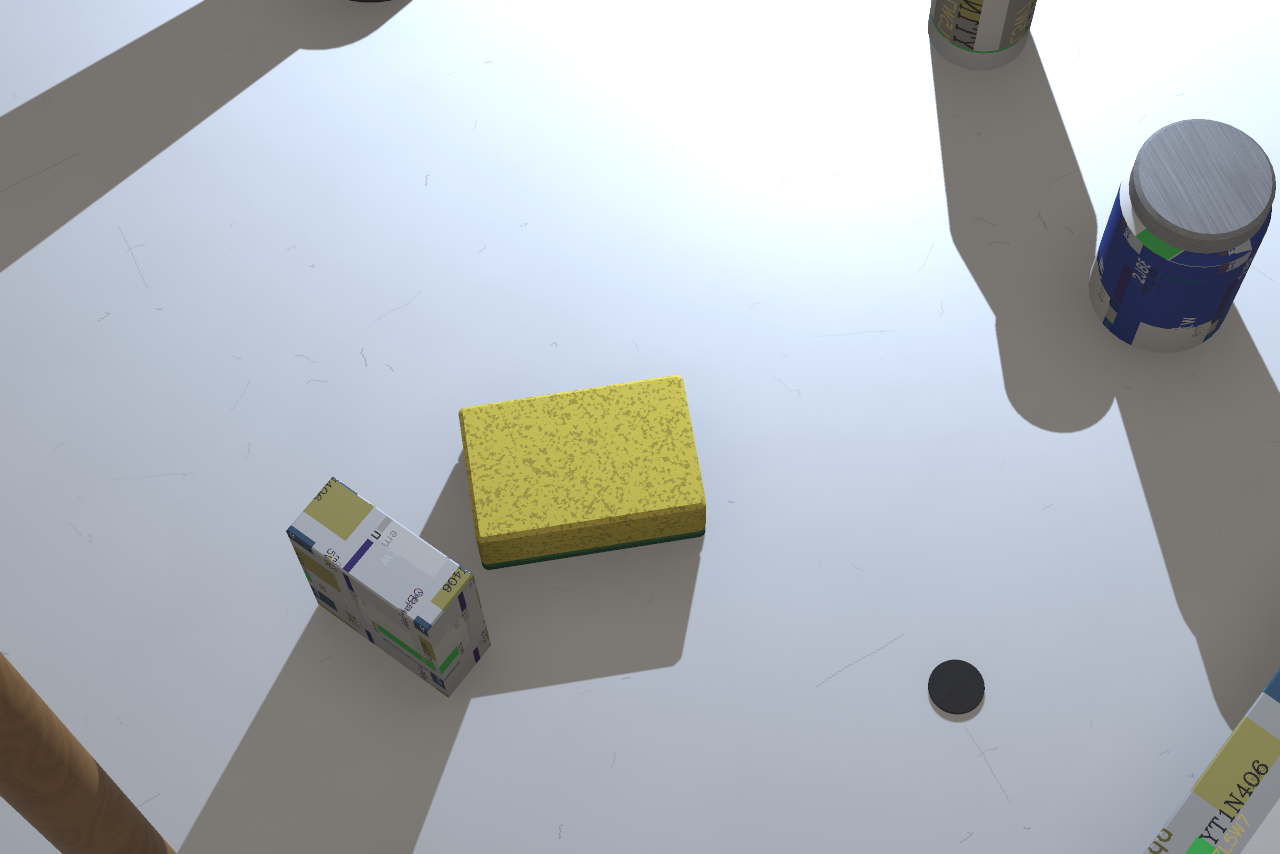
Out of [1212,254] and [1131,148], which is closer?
[1212,254]

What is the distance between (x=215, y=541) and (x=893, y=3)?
42.8 cm

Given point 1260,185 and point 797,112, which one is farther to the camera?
point 797,112

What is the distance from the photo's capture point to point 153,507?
994 mm

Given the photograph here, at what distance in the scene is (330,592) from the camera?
93.5 cm

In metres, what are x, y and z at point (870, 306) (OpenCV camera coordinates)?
(0.108, -0.056, 1.029)

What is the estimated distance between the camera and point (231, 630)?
968 mm

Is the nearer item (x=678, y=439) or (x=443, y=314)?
(x=678, y=439)

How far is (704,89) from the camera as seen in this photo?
3.548ft

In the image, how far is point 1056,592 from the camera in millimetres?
968

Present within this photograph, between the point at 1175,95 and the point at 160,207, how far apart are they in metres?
0.50

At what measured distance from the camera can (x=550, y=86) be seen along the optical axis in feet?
3.56

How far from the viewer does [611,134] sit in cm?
107.2

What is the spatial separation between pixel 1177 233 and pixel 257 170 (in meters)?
0.44

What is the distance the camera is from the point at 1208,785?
892mm

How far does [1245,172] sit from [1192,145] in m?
0.03

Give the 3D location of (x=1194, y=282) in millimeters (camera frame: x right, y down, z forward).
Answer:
(239, -62, 948)

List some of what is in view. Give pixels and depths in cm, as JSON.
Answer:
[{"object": "coin", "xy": [956, 687], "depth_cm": 94.8}, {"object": "jar", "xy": [1182, 235], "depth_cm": 92.1}]
